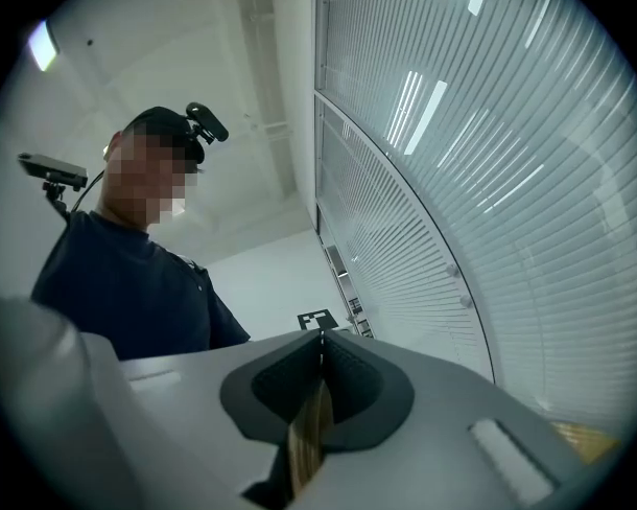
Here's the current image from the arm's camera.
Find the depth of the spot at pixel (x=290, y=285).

98.3 inches

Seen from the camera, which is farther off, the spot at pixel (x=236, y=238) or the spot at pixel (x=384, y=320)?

the spot at pixel (x=236, y=238)

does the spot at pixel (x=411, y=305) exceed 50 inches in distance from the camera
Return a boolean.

false

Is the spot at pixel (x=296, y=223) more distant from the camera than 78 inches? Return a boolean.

true

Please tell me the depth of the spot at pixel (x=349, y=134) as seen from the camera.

26.2 inches

